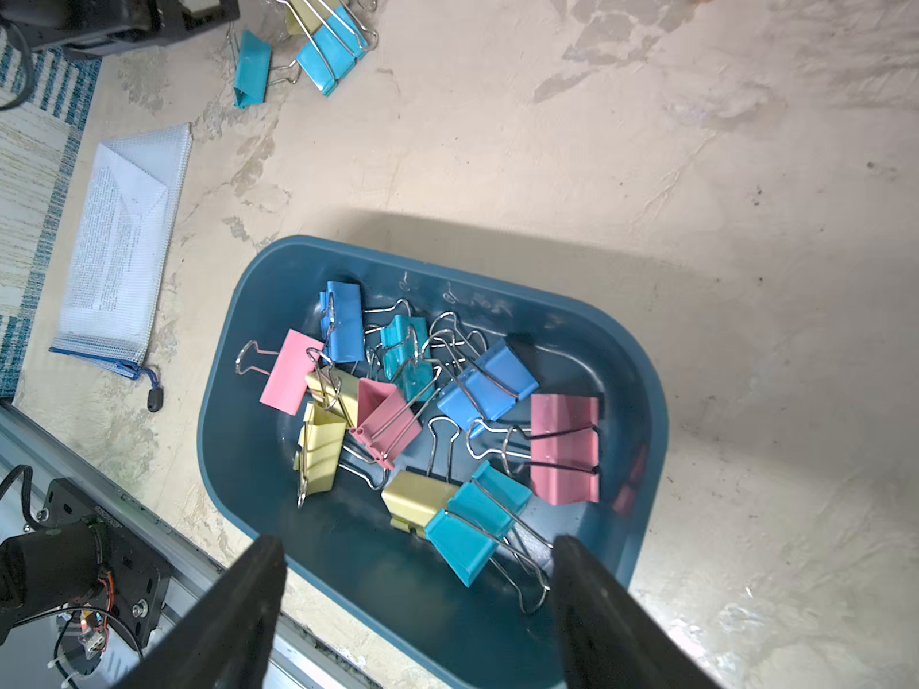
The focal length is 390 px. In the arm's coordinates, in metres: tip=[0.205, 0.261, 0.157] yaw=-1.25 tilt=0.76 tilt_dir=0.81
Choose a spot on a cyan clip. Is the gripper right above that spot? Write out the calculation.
Cyan clip: pixel (473, 524)
Going straight down, the gripper lands at: (513, 487)
Gap right in the picture ~ -0.018 m
Gap up in the picture ~ -0.017 m
Picture right, in the arm's axes = (cos(yaw), sin(yaw)) = (cos(-1.25), sin(-1.25)) = (0.315, -0.949)
Picture up, in the arm's axes = (-sin(yaw), cos(yaw)) = (0.949, 0.315)
Move = gap right * picture right + gap up * picture up = -0.018 * (0.315, -0.949) + (-0.017) * (0.949, 0.315) = (-0.022, 0.012) m
Goal = tip + move = (0.205, 0.261) + (-0.022, 0.012) = (0.183, 0.273) m
Length of the move = sqrt((-0.022)**2 + 0.012**2) = 0.025 m
Lined up (within 0.02 m)? 0.025 >= 0.02, so no
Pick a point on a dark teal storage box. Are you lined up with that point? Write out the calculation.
Dark teal storage box: pixel (630, 369)
Going straight down, the gripper lands at: (513, 487)
Gap right in the picture ~ 0.056 m
Gap up in the picture ~ 0.052 m
Picture right, in the arm's axes = (cos(yaw), sin(yaw)) = (cos(-1.25), sin(-1.25)) = (0.315, -0.949)
Picture up, in the arm's axes = (-sin(yaw), cos(yaw)) = (0.949, 0.315)
Move = gap right * picture right + gap up * picture up = 0.056 * (0.315, -0.949) + 0.052 * (0.949, 0.315) = (0.067, -0.037) m
Goal = tip + move = (0.205, 0.261) + (0.067, -0.037) = (0.272, 0.224) m
Length of the move = sqrt(0.067**2 + (-0.037)**2) = 0.077 m
Lined up (within 0.02 m)? 0.077 >= 0.02, so no
